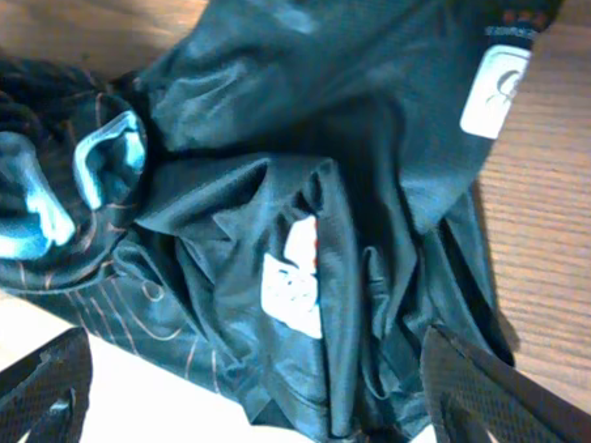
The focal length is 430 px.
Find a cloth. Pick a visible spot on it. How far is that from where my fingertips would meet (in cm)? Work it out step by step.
Where the fingertips would meet: at (252, 361), depth: about 9.5 cm
Cloth: at (267, 259), depth: about 20.2 cm
Forward = object depth - fingertip depth = 20.2 - 9.5 = 10.7 cm
Right of the fingertips: about 0.7 cm
Down from the fingertips: about -0.9 cm
Distance = sqrt(forward^2 + right^2 + down^2) = sqrt(10.7^2 + 0.7^2 + (-0.9)^2) = 10.8 cm
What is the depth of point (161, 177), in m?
0.241
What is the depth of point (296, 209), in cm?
19.2
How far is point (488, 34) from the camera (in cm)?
18.3
